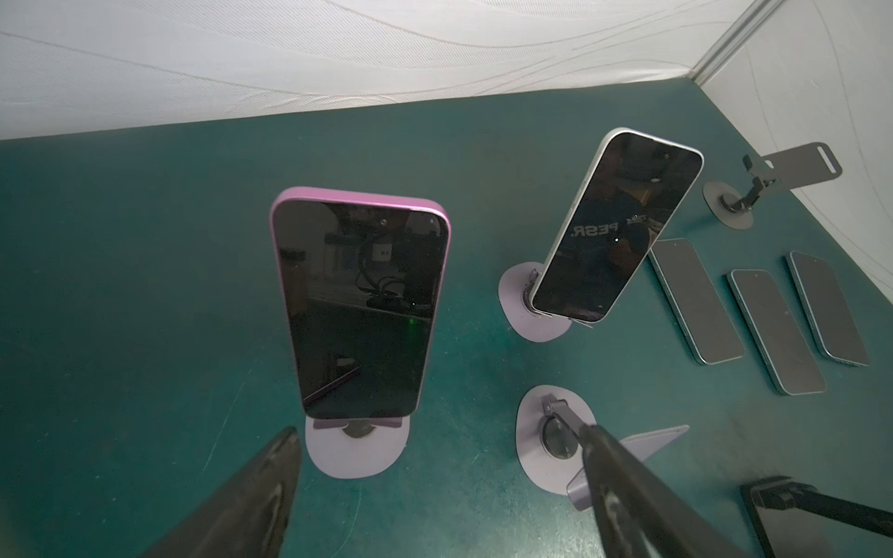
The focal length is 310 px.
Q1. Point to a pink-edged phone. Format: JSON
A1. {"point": [359, 304]}

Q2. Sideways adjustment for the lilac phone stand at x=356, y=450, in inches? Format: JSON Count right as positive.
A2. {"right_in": -2.6}

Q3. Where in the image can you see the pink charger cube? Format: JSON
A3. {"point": null}

